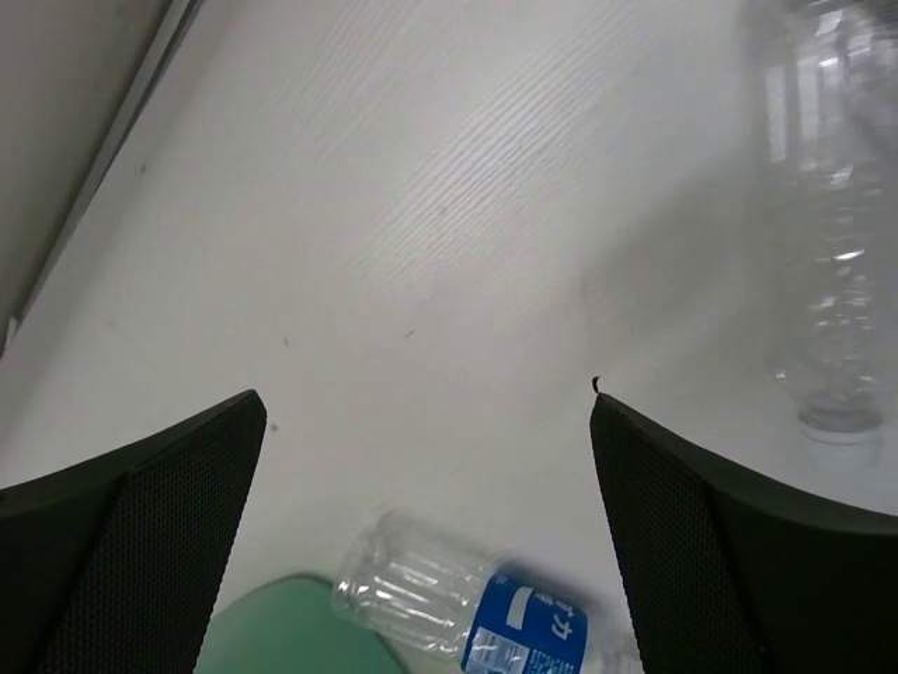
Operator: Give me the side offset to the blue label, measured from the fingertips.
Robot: For the fingers to line up with the blue label, the hand should shift 53 millimetres right.
